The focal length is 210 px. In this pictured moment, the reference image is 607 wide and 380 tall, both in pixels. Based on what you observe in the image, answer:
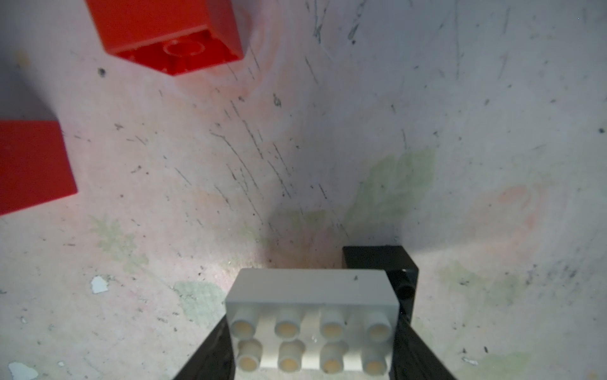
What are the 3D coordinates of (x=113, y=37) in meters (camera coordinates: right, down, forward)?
(-0.053, -0.041, 0.059)

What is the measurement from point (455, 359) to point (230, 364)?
0.453ft

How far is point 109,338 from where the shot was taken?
0.441 ft

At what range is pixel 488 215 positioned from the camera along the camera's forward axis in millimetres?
106

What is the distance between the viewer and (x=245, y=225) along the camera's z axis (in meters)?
0.111

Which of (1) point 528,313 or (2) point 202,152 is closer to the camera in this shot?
(2) point 202,152

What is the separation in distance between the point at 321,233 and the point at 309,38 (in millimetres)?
82

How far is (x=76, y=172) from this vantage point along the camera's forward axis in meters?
0.104

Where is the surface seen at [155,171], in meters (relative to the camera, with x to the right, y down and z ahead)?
(-0.073, -0.011, 0.103)

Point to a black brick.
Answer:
(387, 266)

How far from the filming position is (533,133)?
95mm

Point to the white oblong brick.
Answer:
(312, 316)

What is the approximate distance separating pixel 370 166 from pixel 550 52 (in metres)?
0.082

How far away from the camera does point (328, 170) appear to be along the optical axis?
10.2 cm

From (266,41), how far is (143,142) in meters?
0.071

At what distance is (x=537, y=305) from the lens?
0.121 meters

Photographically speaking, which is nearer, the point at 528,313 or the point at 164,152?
the point at 164,152

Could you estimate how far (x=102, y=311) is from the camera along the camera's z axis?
0.128 m
